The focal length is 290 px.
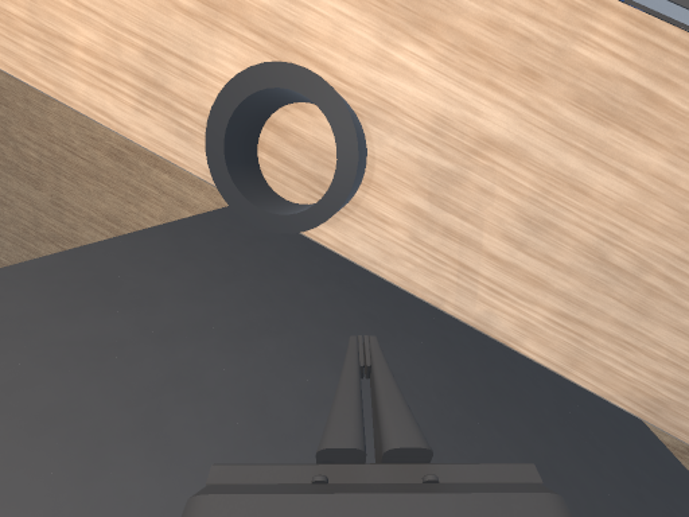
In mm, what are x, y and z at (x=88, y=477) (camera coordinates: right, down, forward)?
(-253, 216, 285)

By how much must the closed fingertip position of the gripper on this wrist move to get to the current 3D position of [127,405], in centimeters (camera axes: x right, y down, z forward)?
(-27.4, 13.8, 20.8)

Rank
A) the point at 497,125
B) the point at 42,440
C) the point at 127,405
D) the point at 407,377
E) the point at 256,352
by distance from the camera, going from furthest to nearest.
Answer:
the point at 407,377
the point at 256,352
the point at 127,405
the point at 42,440
the point at 497,125

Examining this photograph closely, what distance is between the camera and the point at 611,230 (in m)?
0.206

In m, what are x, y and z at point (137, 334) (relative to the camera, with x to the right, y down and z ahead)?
(-0.312, 0.115, 0.437)

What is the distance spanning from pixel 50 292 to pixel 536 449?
3.157ft

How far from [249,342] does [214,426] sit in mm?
160

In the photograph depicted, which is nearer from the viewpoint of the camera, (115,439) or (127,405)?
(115,439)

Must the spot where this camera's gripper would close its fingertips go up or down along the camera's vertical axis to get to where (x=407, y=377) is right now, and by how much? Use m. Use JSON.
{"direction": "down", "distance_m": 0.224}

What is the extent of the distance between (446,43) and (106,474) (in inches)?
19.05

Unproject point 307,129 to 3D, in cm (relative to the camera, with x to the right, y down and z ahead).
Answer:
(-2.8, -9.9, 22.2)

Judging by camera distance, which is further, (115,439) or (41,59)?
(115,439)

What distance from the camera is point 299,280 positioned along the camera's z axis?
0.786 meters

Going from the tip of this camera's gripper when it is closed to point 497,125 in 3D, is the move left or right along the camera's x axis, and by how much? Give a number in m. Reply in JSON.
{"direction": "right", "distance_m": 0.096}

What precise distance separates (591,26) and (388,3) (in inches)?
4.86

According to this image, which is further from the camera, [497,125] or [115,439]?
[115,439]

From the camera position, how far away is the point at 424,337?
83.9cm

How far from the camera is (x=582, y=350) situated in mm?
238

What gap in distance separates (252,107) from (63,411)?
0.389 meters

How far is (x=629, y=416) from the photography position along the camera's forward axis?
3.393ft

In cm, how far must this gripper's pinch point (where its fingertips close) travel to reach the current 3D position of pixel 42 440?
37.6

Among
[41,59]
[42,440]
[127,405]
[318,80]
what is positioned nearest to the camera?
[318,80]

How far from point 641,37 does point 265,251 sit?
2.591ft

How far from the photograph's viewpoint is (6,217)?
1396 millimetres

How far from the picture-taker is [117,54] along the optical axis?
9.06 inches

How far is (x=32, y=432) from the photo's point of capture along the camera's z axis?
0.294 m

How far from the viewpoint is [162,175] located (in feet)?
3.848
